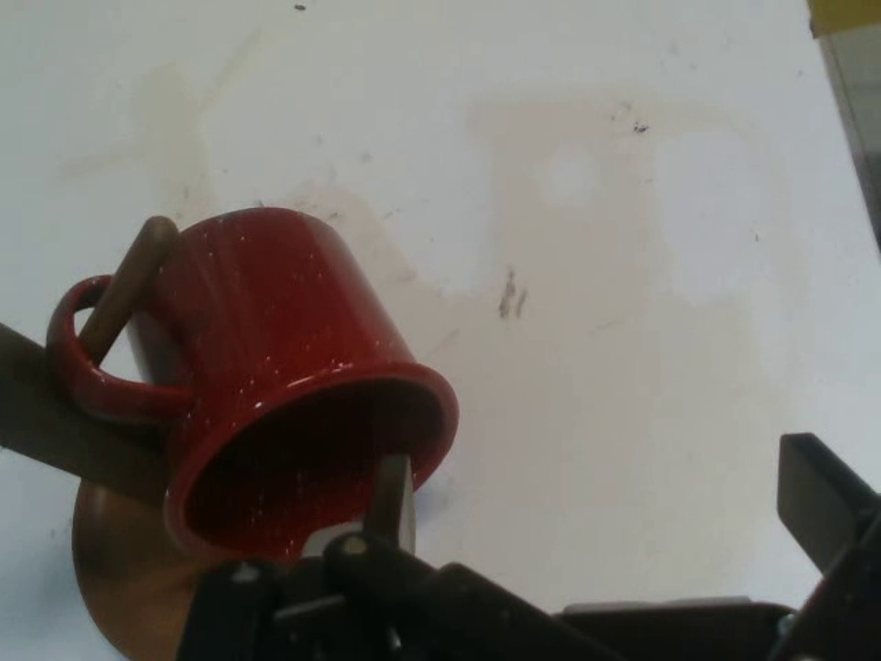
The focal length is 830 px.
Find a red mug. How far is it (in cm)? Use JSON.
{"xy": [285, 379], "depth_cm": 24.0}
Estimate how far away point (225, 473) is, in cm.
30.3
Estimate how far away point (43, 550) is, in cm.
39.3
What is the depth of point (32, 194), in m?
0.49
